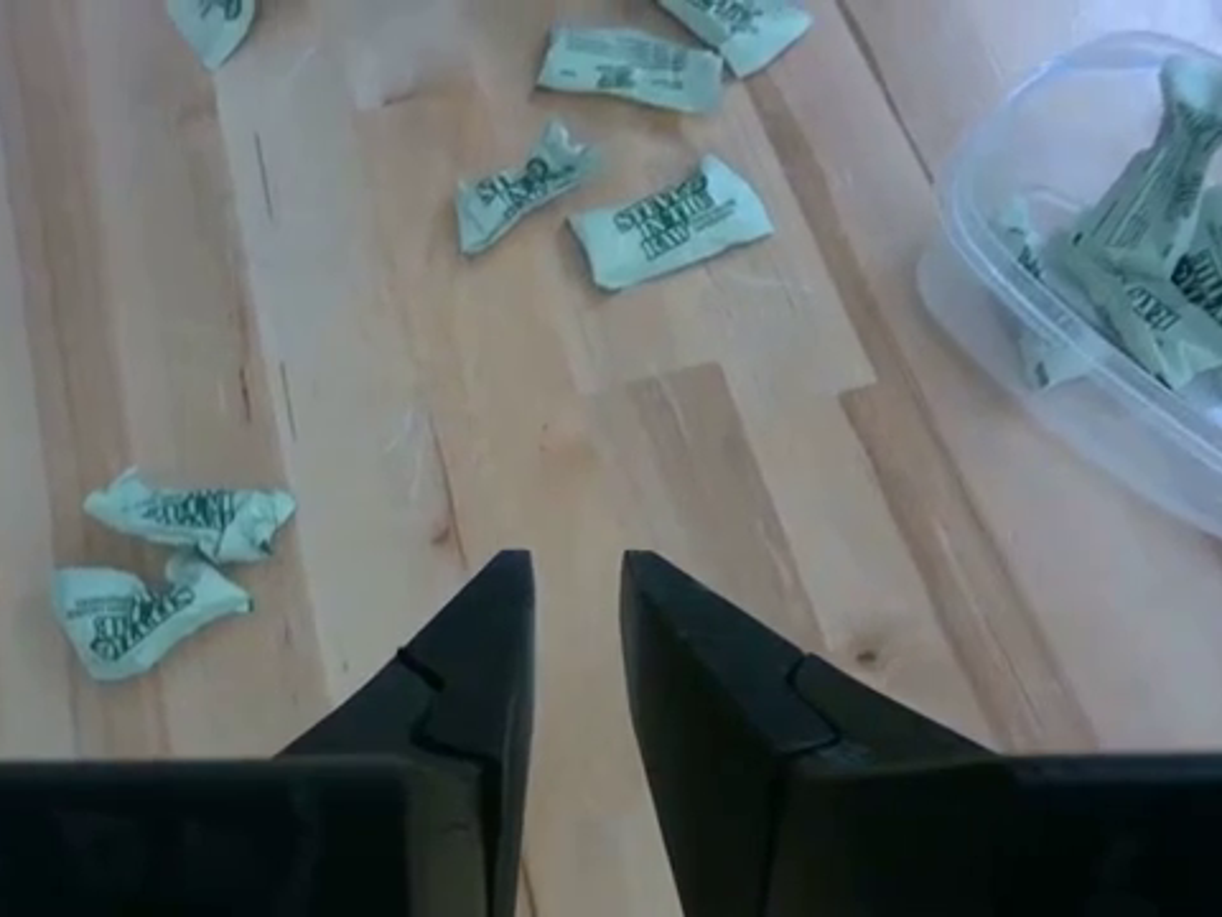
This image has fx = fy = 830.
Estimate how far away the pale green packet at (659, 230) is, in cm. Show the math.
Real size ≈ 5.7 cm
Edge pixels: (592, 261), (752, 189)
Size in the image = sqrt((752 - 592)^2 + (261 - 189)^2) = 175 px
Depth = focal length * real size / size in the image = 830 * 5.7 / 175 = 27.0 cm
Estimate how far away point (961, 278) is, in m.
0.25
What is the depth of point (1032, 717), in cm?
21.5
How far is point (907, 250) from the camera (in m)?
0.26
